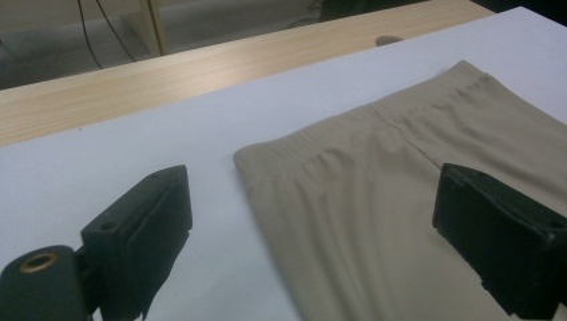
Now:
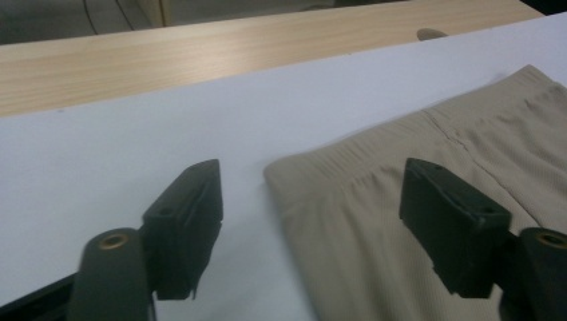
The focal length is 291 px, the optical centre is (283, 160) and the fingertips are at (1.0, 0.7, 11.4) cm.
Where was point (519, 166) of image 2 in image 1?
[446, 142]
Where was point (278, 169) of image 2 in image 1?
[243, 155]
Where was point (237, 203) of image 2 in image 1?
[214, 186]
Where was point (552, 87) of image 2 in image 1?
[482, 77]
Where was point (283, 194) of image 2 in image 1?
[247, 173]
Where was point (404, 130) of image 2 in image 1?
[348, 120]
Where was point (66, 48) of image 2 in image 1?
[80, 82]
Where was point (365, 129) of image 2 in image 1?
[317, 121]
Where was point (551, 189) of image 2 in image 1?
[474, 159]
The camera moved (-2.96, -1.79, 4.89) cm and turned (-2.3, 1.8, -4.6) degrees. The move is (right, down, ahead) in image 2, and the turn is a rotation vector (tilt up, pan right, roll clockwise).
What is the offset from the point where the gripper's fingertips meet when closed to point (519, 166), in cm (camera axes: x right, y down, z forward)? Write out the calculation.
Same point in image 1: (446, 142)
Lens distortion: small
With the camera's turn undone = (446, 142) rotated by (2.3, -1.8, 4.6) degrees = (436, 143)
Disparity in x = 436 - 519 = -83 px
Pixels from centre = 436 - 283 = 153 px
Depth = (focal length * move right - pixels from centre * move ahead) / disparity = (291 * (-2.96) - 153 * 4.89) / (-83) = (-861.36 - 748.17) / (-83) = -1609.53 / (-83) = 19.4 cm
Right of the camera ≈ 15.9 cm
Down from the camera ≈ 0.4 cm
From the fingertips = (right, down, depth) - fingertips = (15.9, 0.4, 19.4) - (1.0, 0.7, 11.4) = (14.9, -0.3, 8.0) cm
Is that point where the fingertips would close? no
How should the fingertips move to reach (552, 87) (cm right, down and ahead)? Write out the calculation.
Same point in image 1: (482, 77)
Lens distortion: small
With the camera's turn undone = (482, 77) rotated by (2.3, -1.8, 4.6) degrees = (477, 82)
Disparity in x = 477 - 552 = -75 px
Pixels from centre = 477 - 283 = 194 px
Depth = (focal length * move right - pixels from centre * move ahead) / disparity = (291 * (-2.96) - 194 * 4.89) / (-75) = (-861.36 - 948.66) / (-75) = -1810.02 / (-75) = 24.1 cm
Right of the camera ≈ 22.5 cm
Down from the camera ≈ -6.1 cm
From the fingertips = (right, down, depth) - fingertips = (22.5, -6.1, 24.1) - (1.0, 0.7, 11.4) = (21.5, -6.8, 12.7) cm
Is that point where the fingertips would close? no
